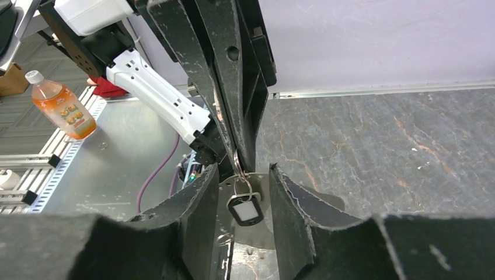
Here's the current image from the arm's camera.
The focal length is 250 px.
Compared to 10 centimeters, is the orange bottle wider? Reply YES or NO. NO
